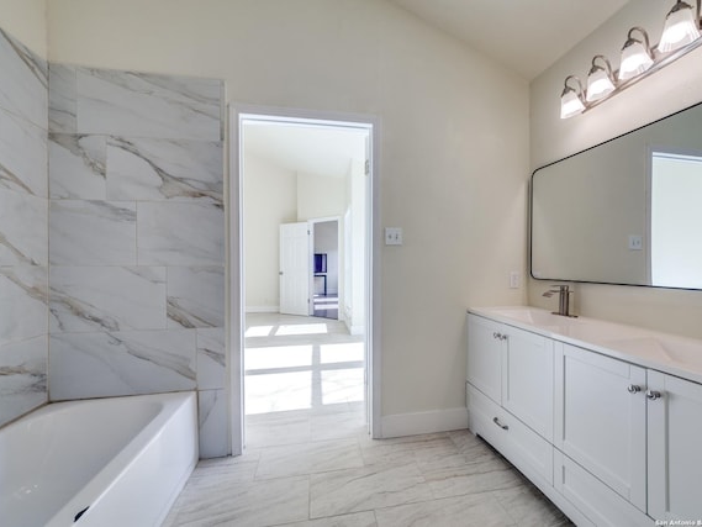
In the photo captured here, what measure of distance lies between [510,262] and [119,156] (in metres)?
2.50

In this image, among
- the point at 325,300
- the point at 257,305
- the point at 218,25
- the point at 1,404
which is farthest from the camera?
the point at 325,300

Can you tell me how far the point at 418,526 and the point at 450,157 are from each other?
2.03 m

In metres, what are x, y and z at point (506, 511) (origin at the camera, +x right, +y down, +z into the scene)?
(0.72, 1.15, 1.35)

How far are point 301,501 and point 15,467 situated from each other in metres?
1.25

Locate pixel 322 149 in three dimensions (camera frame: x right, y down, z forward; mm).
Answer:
(-450, -1880, 4977)

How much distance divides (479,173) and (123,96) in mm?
2180

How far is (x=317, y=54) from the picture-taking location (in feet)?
6.08

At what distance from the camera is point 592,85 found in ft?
5.02

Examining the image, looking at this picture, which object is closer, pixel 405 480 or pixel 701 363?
pixel 701 363

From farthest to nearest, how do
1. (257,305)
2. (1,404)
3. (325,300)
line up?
(325,300) > (257,305) > (1,404)

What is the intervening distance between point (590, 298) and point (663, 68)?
45.4 inches

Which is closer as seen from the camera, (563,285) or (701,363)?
(701,363)

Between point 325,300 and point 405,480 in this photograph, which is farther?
point 325,300

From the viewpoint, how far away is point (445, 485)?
4.98 ft

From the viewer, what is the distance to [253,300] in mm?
6606

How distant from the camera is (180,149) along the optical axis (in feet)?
5.76

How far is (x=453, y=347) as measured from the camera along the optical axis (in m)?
2.02

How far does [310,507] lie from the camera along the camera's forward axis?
4.67 feet

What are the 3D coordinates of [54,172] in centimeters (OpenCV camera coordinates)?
(-157, -49, 169)

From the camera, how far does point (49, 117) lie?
5.52 ft

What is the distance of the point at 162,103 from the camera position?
1.74 metres

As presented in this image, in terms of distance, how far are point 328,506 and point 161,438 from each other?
2.72 feet
